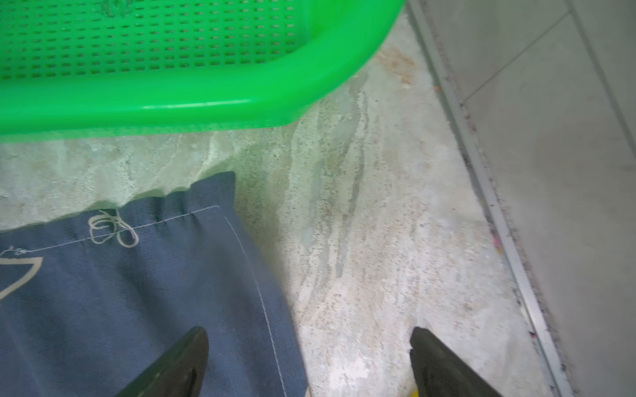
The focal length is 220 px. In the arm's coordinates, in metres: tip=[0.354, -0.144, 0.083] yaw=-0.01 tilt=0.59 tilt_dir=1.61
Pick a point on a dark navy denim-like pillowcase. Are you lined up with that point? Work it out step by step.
Dark navy denim-like pillowcase: at (111, 280)
Spot straight below the gripper: (315, 291)
Error right in the image ≈ -0.152 m
Error up in the image ≈ 0.006 m
Image right, in the arm's axes = (cos(yaw), sin(yaw)) = (cos(-0.01), sin(-0.01)) = (1.000, -0.010)
Image up, in the arm's axes = (-sin(yaw), cos(yaw)) = (0.010, 1.000)
Move = error right × image right + error up × image up = -0.152 × (1.000, -0.010) + 0.006 × (0.010, 1.000) = (-0.152, 0.008) m
New position = tip + move = (0.354, -0.144) + (-0.152, 0.008) = (0.202, -0.136) m
Distance to move = √((-0.152)² + 0.008²) = 0.152 m
Lined up (within 0.02 m)? 0.152 ≥ 0.02, so no
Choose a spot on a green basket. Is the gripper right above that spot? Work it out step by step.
Green basket: at (96, 91)
Spot straight below the gripper: (315, 291)
Error right in the image ≈ -0.074 m
Error up in the image ≈ 0.083 m
Image right, in the arm's axes = (cos(yaw), sin(yaw)) = (cos(-0.01), sin(-0.01)) = (1.000, -0.010)
Image up, in the arm's axes = (-sin(yaw), cos(yaw)) = (0.010, 1.000)
Move = error right × image right + error up × image up = -0.074 × (1.000, -0.010) + 0.083 × (0.010, 1.000) = (-0.073, 0.084) m
New position = tip + move = (0.354, -0.144) + (-0.073, 0.084) = (0.281, -0.060) m
Distance to move = √((-0.073)² + 0.084²) = 0.111 m
Lined up (within 0.02 m)? 0.111 ≥ 0.02, so no
